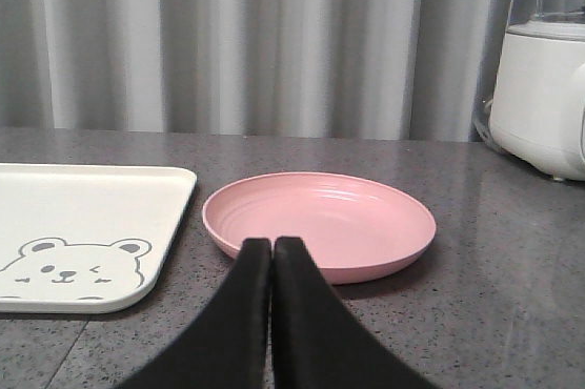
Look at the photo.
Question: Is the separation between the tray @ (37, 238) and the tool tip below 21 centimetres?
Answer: no

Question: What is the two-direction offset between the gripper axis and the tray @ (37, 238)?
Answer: left by 19.8 centimetres, down by 16.1 centimetres

